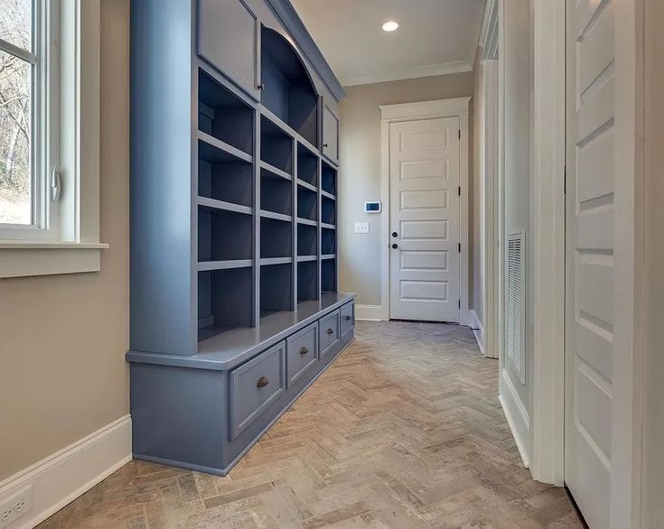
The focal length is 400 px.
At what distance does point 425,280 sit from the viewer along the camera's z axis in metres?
4.50

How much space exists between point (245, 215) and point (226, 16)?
907 millimetres

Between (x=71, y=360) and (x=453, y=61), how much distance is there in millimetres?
4376

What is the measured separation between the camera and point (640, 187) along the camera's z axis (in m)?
0.80

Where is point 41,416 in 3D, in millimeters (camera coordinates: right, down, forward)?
(-927, 485, 1264)

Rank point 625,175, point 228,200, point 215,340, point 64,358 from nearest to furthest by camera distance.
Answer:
1. point 625,175
2. point 64,358
3. point 215,340
4. point 228,200

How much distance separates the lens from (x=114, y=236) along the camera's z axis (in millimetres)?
1555

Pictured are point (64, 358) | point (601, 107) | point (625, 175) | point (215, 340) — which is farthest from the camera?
point (215, 340)

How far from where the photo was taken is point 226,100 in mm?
2004

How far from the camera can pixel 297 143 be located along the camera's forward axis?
2.80m

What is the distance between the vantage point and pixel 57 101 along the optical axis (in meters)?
1.36

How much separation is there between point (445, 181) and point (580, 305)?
130 inches

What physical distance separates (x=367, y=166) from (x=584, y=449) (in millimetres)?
3852

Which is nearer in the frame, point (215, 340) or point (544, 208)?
point (544, 208)

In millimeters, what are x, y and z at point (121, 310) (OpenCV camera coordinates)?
(-844, 186, 1589)

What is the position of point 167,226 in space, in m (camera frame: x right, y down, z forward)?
(-0.65, -0.15, 1.57)

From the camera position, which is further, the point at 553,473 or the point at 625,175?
the point at 553,473

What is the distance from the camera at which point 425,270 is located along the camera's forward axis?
4504 mm

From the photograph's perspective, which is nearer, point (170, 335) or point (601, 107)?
point (601, 107)

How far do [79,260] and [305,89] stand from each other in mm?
2314

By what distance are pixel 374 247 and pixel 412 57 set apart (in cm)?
206

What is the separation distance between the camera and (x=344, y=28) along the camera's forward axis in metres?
3.57

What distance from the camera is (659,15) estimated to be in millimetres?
747
